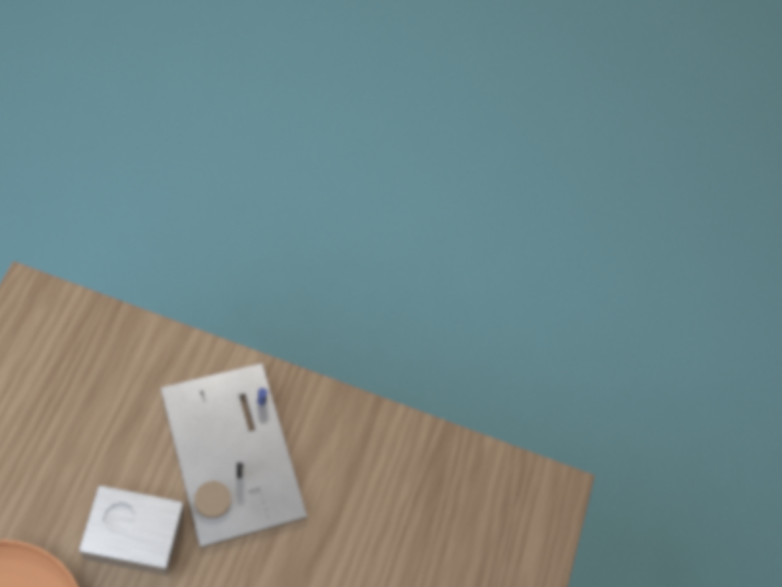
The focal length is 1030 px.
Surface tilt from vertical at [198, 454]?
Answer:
90°
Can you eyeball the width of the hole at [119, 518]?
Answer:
3.4 cm
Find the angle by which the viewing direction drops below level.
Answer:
62°
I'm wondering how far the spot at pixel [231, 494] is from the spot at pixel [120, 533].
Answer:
13.0 cm
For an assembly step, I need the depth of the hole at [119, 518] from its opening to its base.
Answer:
0.5 cm
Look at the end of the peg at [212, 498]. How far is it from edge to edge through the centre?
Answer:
4.1 cm
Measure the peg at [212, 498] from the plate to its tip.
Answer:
0.9 cm
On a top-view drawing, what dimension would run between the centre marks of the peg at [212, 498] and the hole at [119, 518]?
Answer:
10.2 cm
